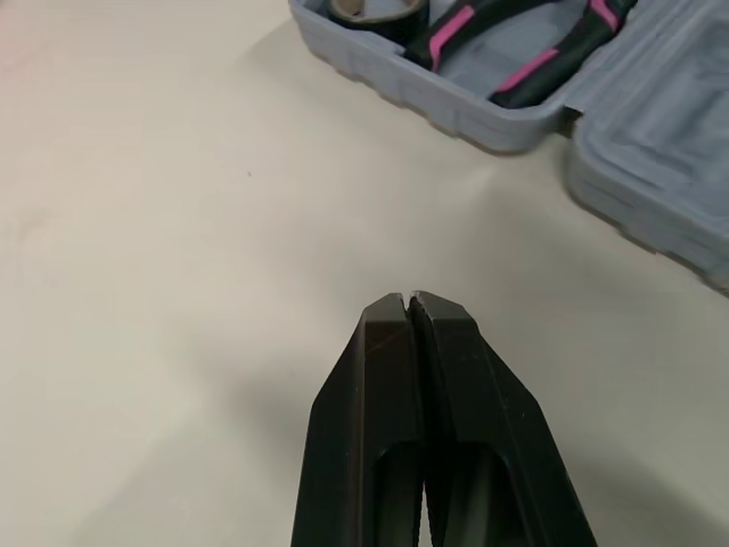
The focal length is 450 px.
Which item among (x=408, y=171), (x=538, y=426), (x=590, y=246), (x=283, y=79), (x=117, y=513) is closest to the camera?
(x=538, y=426)

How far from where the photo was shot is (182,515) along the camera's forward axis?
0.341 ft

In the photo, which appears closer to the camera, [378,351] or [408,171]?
[378,351]

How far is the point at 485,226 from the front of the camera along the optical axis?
0.139 m

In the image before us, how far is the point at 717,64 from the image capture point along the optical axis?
6.16 inches

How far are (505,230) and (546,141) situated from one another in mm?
40

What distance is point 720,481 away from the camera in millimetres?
100

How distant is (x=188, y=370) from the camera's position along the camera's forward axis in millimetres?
123

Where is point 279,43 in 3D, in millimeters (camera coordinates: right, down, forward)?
(-38, -102, 197)

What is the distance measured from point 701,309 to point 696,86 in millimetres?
85

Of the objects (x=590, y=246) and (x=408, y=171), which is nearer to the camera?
(x=590, y=246)

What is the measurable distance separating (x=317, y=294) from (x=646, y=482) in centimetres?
9.6

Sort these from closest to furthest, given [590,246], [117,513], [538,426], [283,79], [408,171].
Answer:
[538,426], [117,513], [590,246], [408,171], [283,79]

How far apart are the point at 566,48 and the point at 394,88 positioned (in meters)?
0.062

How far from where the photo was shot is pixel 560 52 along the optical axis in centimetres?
15.4

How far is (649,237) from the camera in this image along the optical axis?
0.421 feet

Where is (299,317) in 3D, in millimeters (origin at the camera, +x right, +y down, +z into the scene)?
(-19, 13, 130)

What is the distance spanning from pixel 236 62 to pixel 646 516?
0.697ft

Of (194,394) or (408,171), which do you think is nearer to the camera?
(194,394)

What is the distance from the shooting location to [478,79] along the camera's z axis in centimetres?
16.1

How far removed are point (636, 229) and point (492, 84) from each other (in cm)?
7.1

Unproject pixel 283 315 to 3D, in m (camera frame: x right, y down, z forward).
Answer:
(-0.024, 0.013, 0.131)

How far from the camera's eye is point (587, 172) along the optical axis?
0.431 feet
